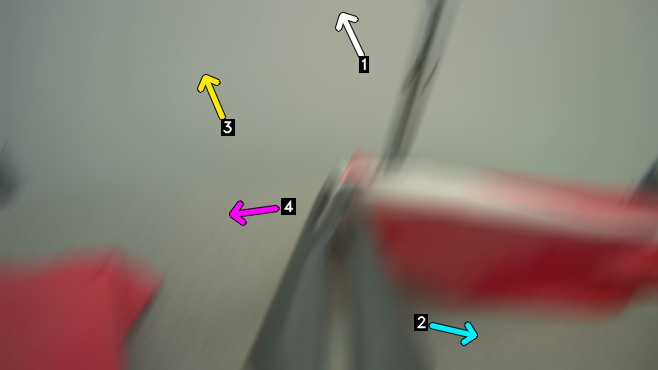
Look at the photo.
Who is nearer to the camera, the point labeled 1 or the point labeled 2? The point labeled 2 is nearer.
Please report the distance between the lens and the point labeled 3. Looks like 54.9 centimeters.
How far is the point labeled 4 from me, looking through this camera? It's about 26.0 centimeters away.
